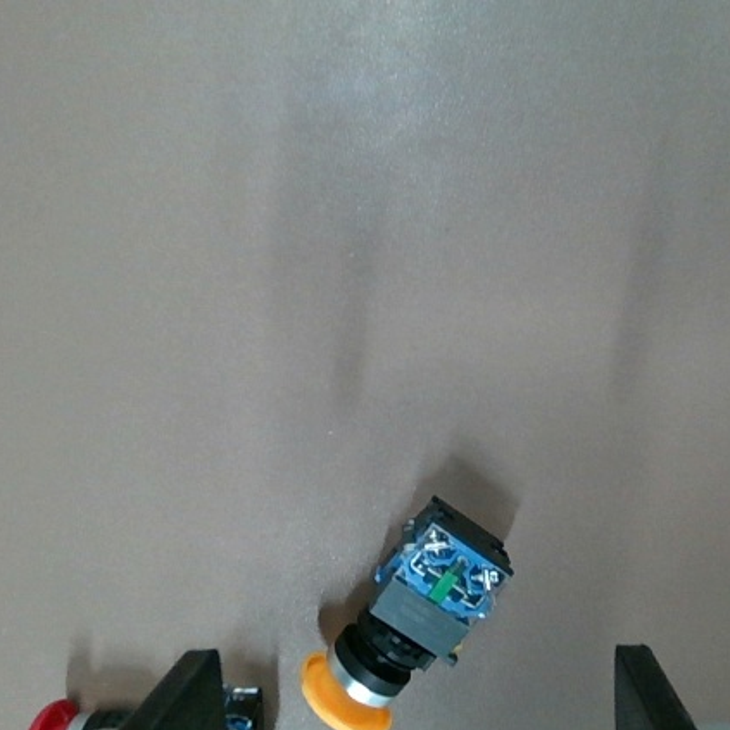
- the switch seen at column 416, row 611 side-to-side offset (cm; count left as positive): 0.4
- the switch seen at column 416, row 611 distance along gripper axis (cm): 5.6
